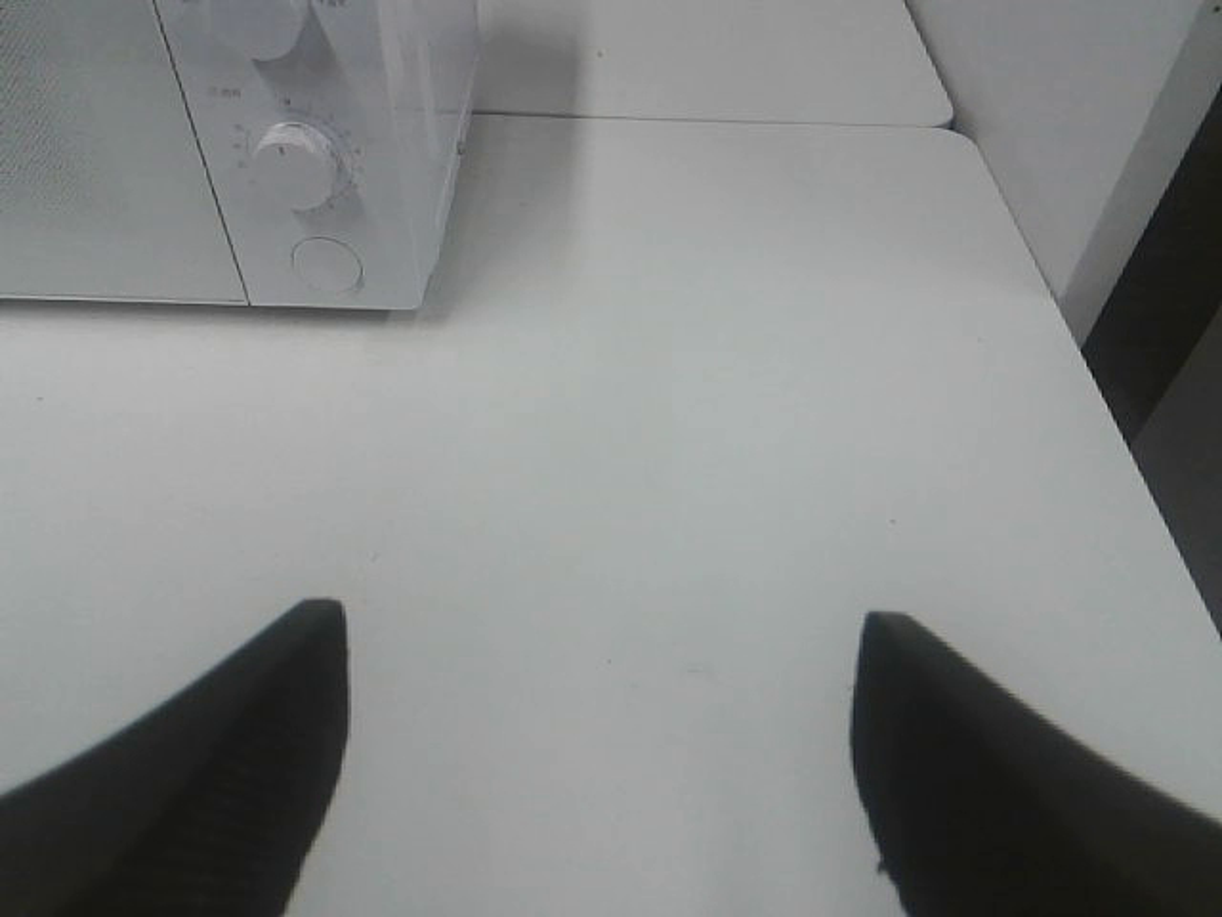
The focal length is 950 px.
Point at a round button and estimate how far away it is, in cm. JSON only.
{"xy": [325, 262], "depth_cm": 47.4}
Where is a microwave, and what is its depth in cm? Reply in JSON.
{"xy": [205, 151], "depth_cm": 42.8}
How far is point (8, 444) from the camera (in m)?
0.450
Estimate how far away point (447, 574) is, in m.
0.403
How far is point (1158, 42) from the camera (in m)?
0.441
